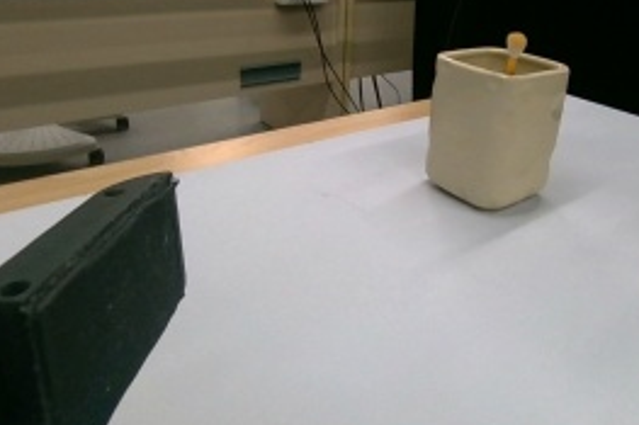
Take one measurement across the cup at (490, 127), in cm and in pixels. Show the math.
Real size ≈ 9.7 cm
Edge pixels: (431, 117), (556, 140)
Size in the image = √((556 − 431)² + (140 − 117)²) = 127 px
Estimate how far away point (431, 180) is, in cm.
43.5
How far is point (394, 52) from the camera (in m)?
1.912
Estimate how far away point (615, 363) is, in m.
0.265
